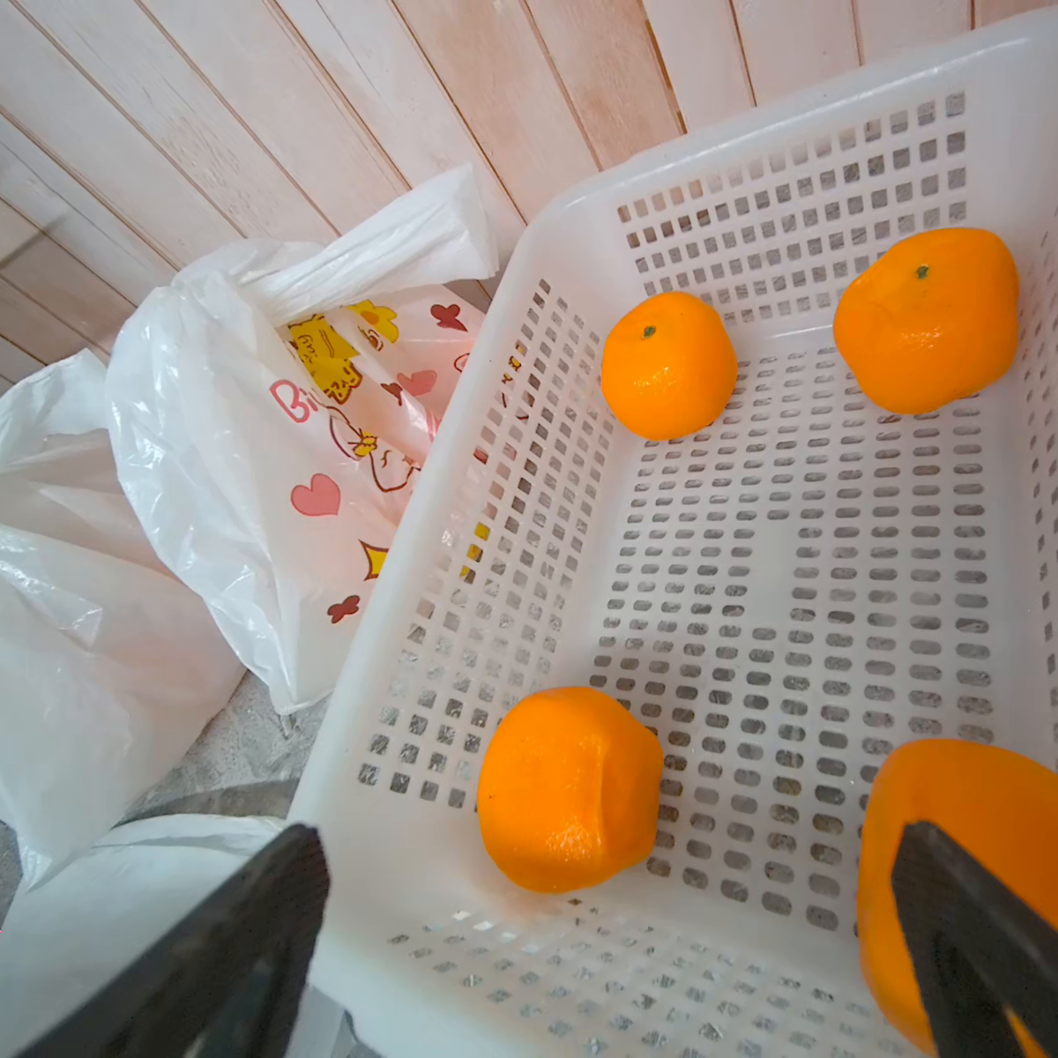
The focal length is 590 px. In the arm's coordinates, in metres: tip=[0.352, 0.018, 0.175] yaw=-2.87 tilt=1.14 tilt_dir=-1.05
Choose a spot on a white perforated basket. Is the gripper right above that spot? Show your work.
White perforated basket: at (763, 139)
Going straight down, the gripper lands at: (828, 919)
Error right in the image ≈ 0.049 m (measured in the arm's xy plane; from this camera angle, the point appears left of the landing spot)
Error up in the image ≈ 0.289 m
Image right, in the arm's axes = (cos(yaw), sin(yaw)) = (cos(-2.87), sin(-2.87)) = (-0.963, -0.268)
Image up, in the arm's axes = (-sin(yaw), cos(yaw)) = (0.268, -0.963)
Move = error right × image right + error up × image up = 0.049 × (-0.963, -0.268) + 0.289 × (0.268, -0.963) = (0.030, -0.291) m
Target = tip + move = (0.352, 0.018) + (0.030, -0.291) = (0.382, -0.273) m
Length of the move = √(0.030² + (-0.291)²) = 0.293 m
Lined up (within 0.02 m)? 0.293 ≥ 0.02, so no
